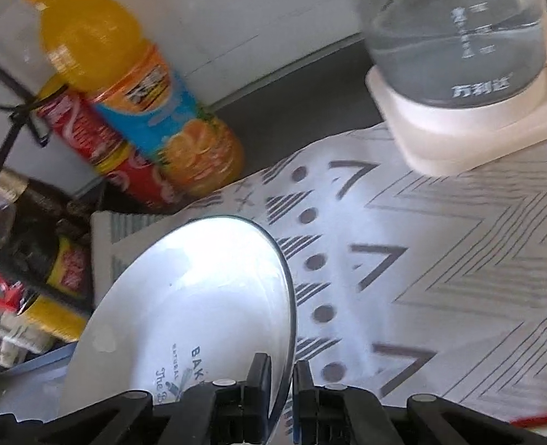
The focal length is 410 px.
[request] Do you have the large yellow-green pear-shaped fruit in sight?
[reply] No
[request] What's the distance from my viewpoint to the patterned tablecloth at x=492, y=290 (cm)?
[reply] 23.7
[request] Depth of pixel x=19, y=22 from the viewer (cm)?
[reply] 32.2
